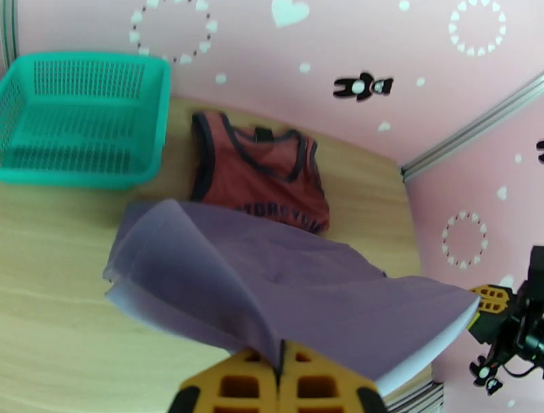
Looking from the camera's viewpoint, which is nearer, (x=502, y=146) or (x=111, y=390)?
(x=111, y=390)

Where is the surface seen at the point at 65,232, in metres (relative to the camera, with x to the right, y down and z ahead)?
(-0.332, 0.031, 0.357)

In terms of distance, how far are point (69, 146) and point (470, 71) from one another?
34.80 inches

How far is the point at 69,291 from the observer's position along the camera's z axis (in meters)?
0.331

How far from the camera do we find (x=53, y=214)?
353mm

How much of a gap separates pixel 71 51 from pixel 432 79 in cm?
77.7

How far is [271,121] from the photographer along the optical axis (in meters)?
0.659

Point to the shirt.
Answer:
[272,292]

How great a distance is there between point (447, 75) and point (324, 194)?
432 millimetres

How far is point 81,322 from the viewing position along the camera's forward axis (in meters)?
0.325

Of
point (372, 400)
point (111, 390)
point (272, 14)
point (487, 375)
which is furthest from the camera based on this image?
point (487, 375)

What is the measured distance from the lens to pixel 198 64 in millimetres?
493

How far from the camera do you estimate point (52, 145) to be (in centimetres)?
37.8

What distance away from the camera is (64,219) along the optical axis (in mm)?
362

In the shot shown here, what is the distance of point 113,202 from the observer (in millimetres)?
416

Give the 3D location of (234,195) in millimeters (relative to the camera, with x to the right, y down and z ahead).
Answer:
(-72, -31, 508)

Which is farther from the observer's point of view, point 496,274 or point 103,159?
point 496,274

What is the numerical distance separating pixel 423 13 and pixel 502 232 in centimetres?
59.9
